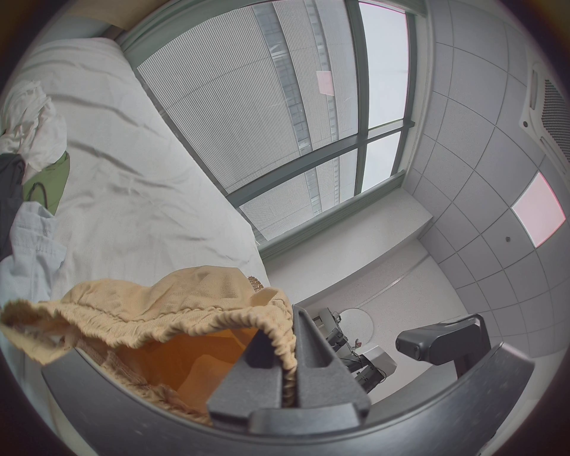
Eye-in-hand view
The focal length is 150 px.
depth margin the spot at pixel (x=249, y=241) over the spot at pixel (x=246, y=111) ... 1.3 ft
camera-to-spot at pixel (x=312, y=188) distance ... 6.0 ft
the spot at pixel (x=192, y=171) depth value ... 2.8 ft
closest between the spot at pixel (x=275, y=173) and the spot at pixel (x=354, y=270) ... the spot at pixel (x=275, y=173)
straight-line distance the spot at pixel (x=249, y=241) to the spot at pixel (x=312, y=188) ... 3.2 ft
